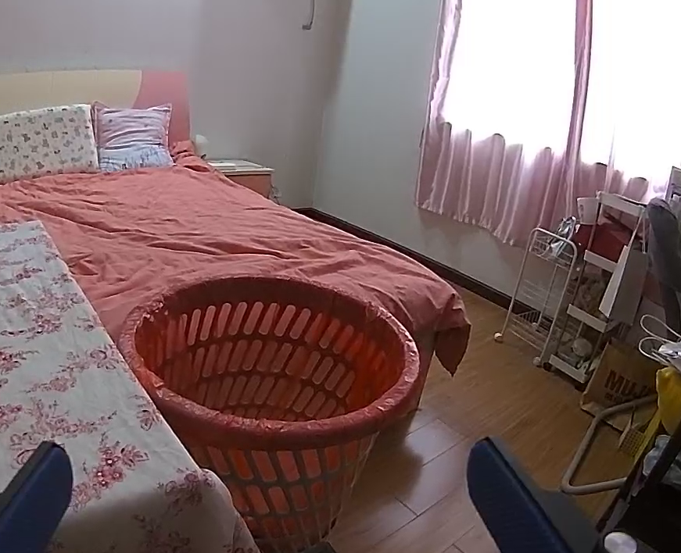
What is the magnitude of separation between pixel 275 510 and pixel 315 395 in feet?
0.70

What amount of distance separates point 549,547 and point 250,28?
3.29m

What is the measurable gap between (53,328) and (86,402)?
11.8 cm

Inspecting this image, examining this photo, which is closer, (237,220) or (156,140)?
(237,220)

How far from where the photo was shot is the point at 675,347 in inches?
31.44

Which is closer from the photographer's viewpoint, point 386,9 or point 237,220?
point 237,220

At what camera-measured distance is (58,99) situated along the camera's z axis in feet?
6.92

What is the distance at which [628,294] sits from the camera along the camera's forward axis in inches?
62.51

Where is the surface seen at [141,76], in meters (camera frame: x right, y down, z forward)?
(-1.095, -1.172, 2.419)

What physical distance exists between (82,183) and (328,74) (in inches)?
81.16

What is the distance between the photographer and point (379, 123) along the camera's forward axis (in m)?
3.11

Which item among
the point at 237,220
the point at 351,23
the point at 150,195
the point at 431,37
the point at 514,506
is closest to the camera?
the point at 514,506

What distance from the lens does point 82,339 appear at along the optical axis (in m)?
0.36

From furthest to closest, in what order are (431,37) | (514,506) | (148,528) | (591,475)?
(431,37) → (591,475) → (148,528) → (514,506)

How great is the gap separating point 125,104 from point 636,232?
8.450 feet

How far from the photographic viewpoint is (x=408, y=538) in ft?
3.51

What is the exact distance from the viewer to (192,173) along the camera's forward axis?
232.7cm

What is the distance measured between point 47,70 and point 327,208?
2.17 metres

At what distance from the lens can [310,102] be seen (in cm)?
335.8

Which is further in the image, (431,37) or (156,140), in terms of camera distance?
(431,37)

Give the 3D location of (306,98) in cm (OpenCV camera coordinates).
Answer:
(-21.4, -130.0, 332.7)

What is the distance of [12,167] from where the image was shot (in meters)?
1.88

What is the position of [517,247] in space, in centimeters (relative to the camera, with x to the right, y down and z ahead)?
(95.1, -16.7, 245.0)
